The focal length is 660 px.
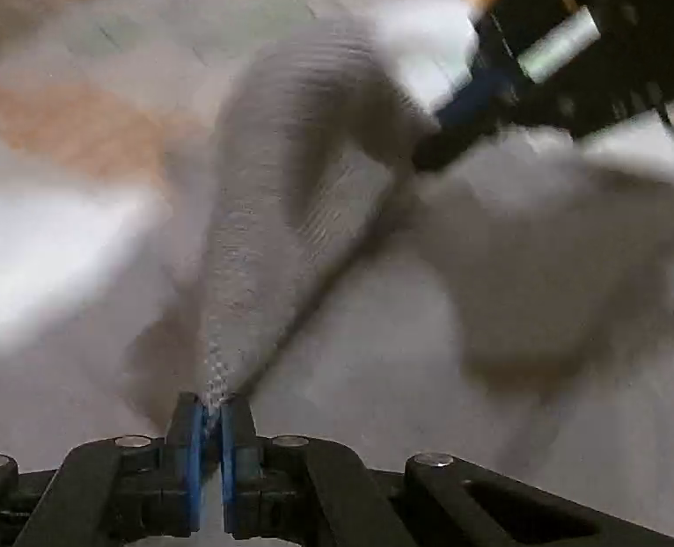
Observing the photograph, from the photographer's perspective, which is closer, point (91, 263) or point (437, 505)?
point (437, 505)

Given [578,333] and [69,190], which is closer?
[578,333]

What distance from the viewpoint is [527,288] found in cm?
25.7

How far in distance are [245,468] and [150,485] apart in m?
0.017

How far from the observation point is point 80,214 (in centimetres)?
37.5

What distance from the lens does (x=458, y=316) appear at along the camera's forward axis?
0.248 m

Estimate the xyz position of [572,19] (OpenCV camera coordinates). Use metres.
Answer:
(0.088, -0.089, 0.213)

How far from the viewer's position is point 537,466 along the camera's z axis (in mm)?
189

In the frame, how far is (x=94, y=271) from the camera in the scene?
320 mm

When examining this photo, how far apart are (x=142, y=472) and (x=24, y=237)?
1.019ft

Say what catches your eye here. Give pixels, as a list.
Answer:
- grey knit garment (282, 167)

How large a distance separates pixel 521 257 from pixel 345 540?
217mm

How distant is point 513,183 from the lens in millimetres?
321

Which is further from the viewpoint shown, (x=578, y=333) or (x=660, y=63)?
(x=578, y=333)

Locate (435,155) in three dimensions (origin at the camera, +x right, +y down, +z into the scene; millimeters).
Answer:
(36, -42, 229)

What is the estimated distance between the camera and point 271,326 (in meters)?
0.162

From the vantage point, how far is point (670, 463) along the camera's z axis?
17.9 cm
